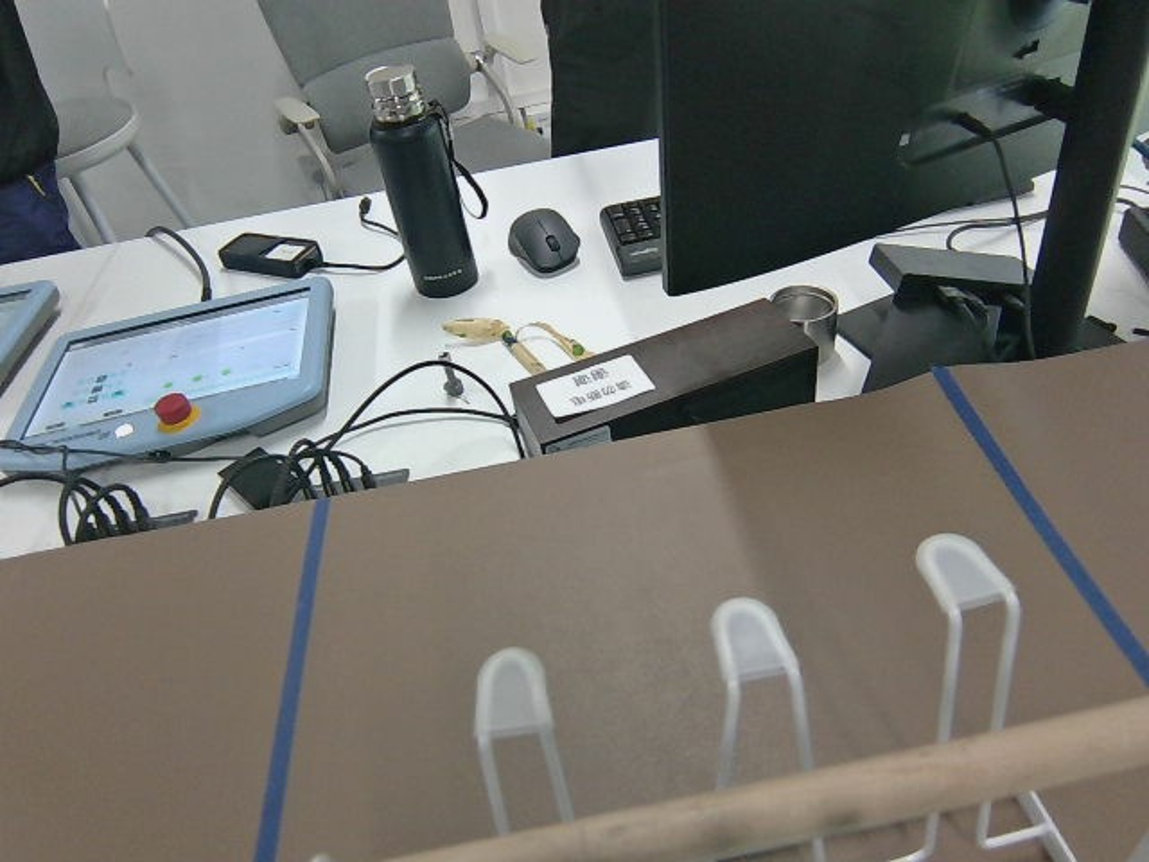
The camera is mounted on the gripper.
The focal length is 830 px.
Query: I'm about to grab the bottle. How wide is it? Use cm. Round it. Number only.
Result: 7
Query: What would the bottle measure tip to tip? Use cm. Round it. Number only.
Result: 23
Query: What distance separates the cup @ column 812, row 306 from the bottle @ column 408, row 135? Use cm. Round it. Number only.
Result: 40
